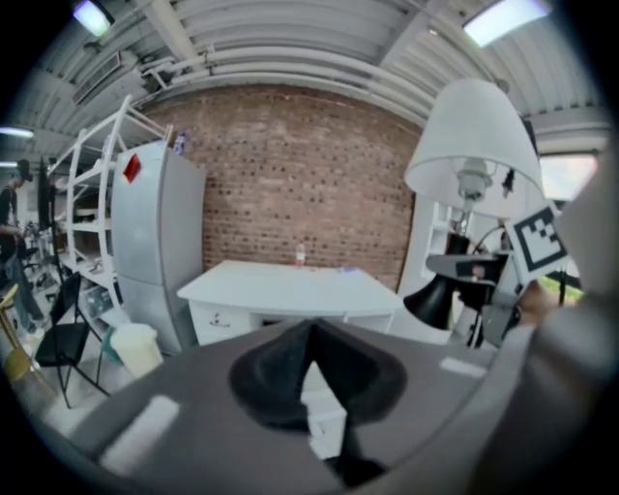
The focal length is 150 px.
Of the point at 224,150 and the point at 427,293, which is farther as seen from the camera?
the point at 224,150

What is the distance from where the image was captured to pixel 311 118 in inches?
43.96

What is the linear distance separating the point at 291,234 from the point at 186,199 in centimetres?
88.3

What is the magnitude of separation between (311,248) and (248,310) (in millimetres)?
823

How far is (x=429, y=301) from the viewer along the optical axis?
18.1cm

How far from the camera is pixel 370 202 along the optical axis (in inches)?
52.39

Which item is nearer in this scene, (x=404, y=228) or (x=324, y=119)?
(x=324, y=119)

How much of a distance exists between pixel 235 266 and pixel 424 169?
44.72 inches

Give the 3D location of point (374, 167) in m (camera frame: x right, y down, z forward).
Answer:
(0.642, -0.794, 1.277)

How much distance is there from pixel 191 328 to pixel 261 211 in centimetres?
119.7

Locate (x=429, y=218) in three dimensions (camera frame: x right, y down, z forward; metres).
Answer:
(1.140, -0.271, 1.149)

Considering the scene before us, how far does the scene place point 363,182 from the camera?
128.7cm

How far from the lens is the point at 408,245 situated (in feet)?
4.83

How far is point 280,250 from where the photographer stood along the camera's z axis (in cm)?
129.4

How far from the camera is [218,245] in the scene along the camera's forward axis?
1.21 meters

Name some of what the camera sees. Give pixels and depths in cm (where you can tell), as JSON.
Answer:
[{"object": "table", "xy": [289, 285], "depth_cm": 84.6}, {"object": "lamp", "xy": [474, 146]}]

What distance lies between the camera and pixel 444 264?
0.521 ft
